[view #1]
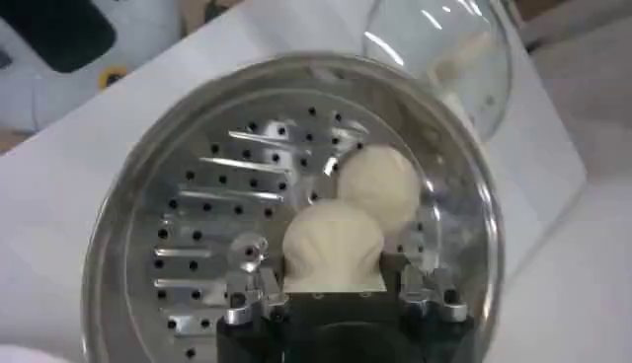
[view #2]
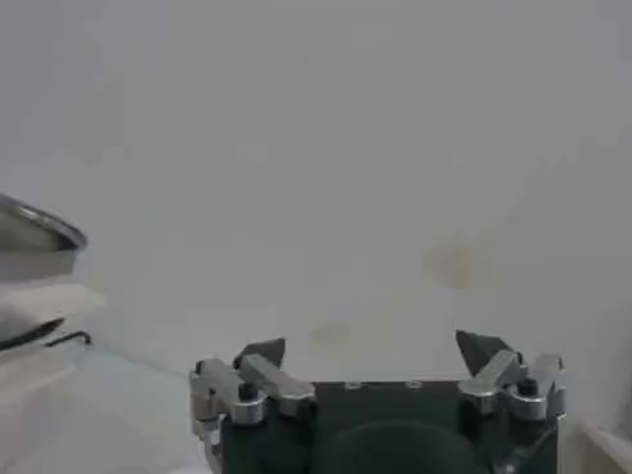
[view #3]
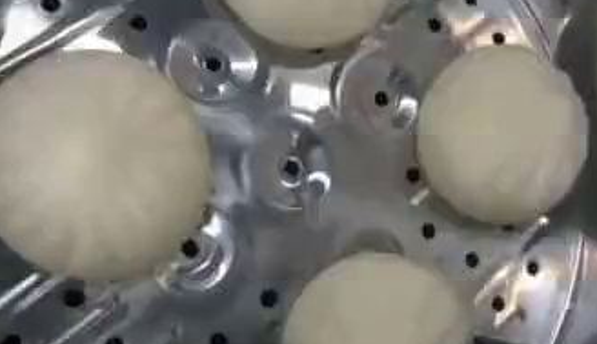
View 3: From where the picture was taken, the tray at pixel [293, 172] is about 0.241m away.
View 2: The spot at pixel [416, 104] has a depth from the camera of 0.623m.
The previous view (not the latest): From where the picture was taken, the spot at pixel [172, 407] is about 0.591m away.
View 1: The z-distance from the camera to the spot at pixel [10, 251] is 0.326m.
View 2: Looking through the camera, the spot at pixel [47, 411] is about 0.508m away.
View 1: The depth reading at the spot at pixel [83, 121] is 0.349m.
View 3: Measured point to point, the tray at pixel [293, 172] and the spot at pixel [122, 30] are 0.085m apart.
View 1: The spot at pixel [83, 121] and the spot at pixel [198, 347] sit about 0.275m from each other.
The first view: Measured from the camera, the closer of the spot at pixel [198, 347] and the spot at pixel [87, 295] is the spot at pixel [87, 295].
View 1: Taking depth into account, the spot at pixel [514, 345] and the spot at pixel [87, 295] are 0.549m apart.
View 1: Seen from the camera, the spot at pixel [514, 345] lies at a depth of 0.476m.
